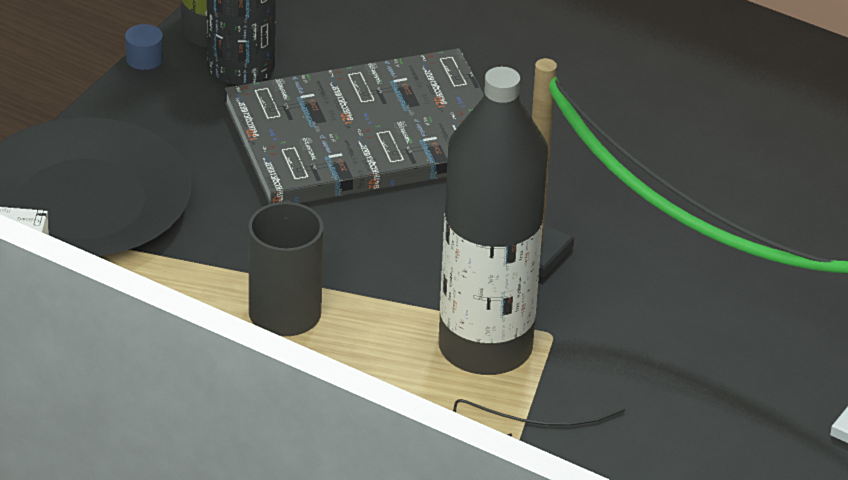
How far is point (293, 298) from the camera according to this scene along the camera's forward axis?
307.5 centimetres

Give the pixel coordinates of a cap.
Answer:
[144,46]

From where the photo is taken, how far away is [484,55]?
3.44m

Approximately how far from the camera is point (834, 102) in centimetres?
340.0

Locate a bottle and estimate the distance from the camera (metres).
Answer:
(492, 232), 2.962 metres

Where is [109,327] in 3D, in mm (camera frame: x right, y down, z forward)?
(-218, 61, 2335)

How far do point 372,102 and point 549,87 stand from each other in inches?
12.65

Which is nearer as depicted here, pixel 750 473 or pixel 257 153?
pixel 750 473

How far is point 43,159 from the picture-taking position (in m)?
3.27

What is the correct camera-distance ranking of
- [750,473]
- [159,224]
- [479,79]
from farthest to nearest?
[479,79] → [159,224] → [750,473]

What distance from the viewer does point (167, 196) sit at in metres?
3.23

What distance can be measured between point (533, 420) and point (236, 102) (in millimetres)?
515

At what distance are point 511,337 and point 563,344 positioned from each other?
7.9cm

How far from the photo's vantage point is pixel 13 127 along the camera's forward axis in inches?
183.06

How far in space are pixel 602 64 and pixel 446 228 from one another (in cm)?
49.3

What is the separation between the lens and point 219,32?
10.967ft

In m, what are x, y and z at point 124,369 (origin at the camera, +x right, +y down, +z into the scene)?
(-0.210, 0.091, 2.353)

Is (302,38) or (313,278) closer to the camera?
(313,278)

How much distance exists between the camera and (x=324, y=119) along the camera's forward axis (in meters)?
3.32
